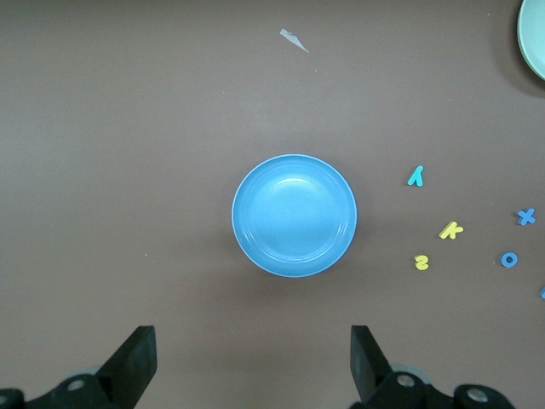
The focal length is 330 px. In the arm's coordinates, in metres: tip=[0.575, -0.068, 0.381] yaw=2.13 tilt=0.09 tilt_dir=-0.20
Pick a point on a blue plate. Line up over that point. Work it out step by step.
Blue plate: at (294, 204)
Going straight down, the gripper lands at: (283, 209)
Error right in the image ≈ 0.017 m
Error up in the image ≈ 0.008 m
Image right, in the arm's axes = (cos(yaw), sin(yaw)) = (cos(2.13), sin(2.13)) = (-0.531, 0.848)
Image up, in the arm's axes = (-sin(yaw), cos(yaw)) = (-0.848, -0.531)
Move = error right · image right + error up · image up = 0.017 · (-0.531, 0.848) + 0.008 · (-0.848, -0.531) = (-0.016, 0.010) m
Goal = tip + move = (0.575, -0.068) + (-0.016, 0.010) = (0.559, -0.058) m
Length of the move = √((-0.016)² + 0.010²) = 0.019 m
Lined up to begin with (within 0.02 m)? 0.019 < 0.02, so yes
